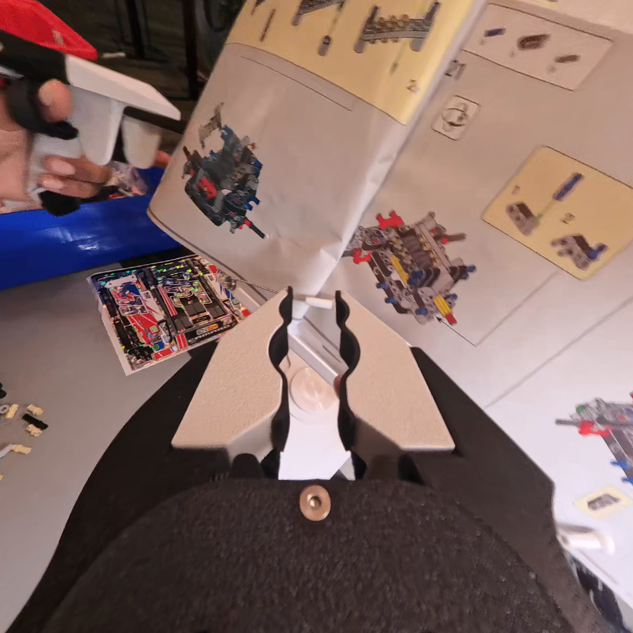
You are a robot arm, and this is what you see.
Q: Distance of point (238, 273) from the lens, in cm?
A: About 20 centimeters from the camera.
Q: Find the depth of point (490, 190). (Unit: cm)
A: Roughly 12 centimeters from the viewpoint.
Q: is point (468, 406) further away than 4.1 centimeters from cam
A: yes
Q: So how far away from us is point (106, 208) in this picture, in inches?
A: That's 12 inches.
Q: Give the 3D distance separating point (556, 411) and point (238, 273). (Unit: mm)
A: 208 millimeters
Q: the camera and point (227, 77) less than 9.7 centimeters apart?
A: no
